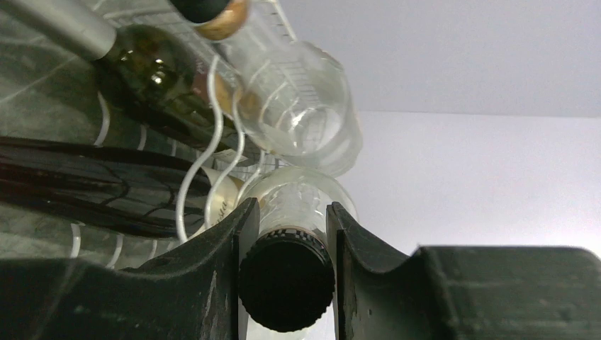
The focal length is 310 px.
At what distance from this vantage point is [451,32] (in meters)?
0.481

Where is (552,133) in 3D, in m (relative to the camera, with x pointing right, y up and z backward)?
(0.462, 0.066, -0.571)

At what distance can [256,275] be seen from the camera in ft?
0.322

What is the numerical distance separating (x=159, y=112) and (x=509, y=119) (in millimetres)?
634

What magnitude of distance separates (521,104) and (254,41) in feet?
1.987

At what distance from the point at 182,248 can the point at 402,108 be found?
629mm

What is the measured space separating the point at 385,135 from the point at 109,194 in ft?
1.763

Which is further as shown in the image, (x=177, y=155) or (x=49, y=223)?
(x=177, y=155)

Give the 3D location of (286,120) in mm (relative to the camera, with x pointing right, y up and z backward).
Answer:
(-15, 37, -237)

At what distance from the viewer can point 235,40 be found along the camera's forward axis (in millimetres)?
146

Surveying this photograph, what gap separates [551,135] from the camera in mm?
569

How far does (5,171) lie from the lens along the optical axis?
0.499ft

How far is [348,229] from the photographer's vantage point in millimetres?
100

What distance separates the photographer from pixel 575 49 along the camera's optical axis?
46.4cm

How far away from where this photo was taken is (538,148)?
562mm

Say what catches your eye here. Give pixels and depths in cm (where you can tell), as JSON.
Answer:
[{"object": "rack", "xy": [188, 180], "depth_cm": 19.9}, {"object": "clear bottle", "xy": [305, 106]}]

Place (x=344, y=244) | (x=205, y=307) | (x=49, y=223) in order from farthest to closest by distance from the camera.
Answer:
1. (x=49, y=223)
2. (x=344, y=244)
3. (x=205, y=307)

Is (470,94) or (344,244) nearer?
(344,244)
